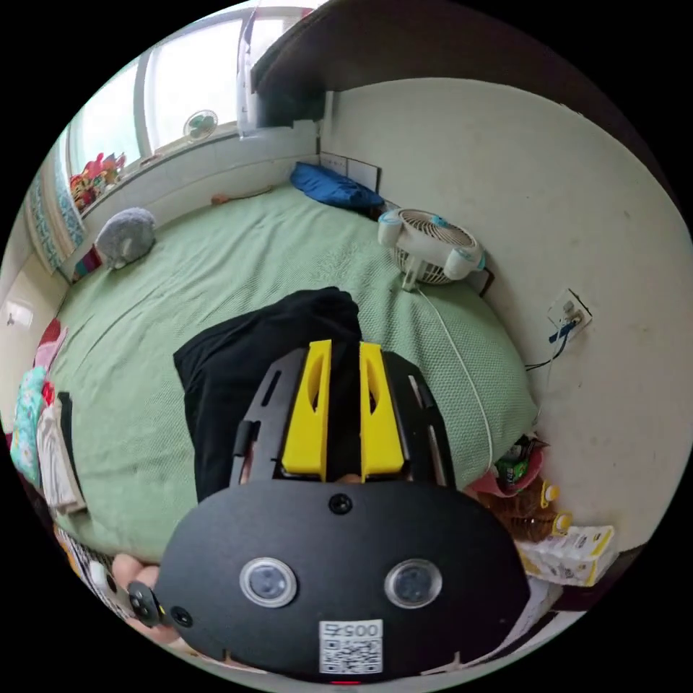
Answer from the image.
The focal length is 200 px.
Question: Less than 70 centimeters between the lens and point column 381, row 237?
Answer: Yes

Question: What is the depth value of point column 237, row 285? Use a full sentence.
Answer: Point column 237, row 285 appears at a camera distance of 50.1 centimeters.

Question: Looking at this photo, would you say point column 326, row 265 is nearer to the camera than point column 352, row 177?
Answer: Yes

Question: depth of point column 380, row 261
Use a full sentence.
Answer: The distance from the camera to point column 380, row 261 comes out to 55.7 centimeters.

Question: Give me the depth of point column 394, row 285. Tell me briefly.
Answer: Point column 394, row 285 sits 50.5 centimeters from the camera.

